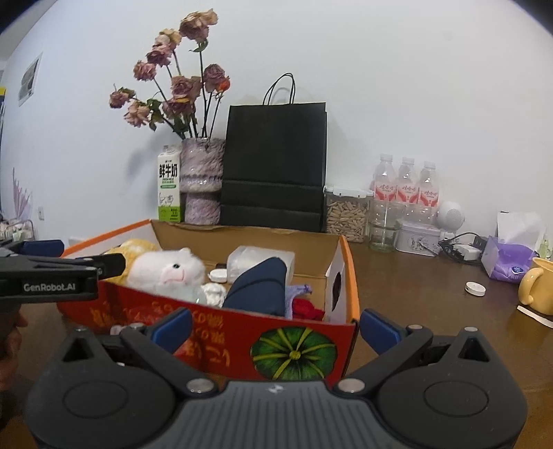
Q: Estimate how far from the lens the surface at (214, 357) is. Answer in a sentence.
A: Looking through the camera, the surface at (214, 357) is about 182 mm away.
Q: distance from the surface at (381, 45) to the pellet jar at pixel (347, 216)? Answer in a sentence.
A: The Euclidean distance from the surface at (381, 45) to the pellet jar at pixel (347, 216) measures 527 mm.
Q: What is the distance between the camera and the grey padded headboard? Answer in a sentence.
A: No grey padded headboard in view, so I can't say.
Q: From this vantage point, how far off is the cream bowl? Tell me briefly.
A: I don't see a cream bowl.
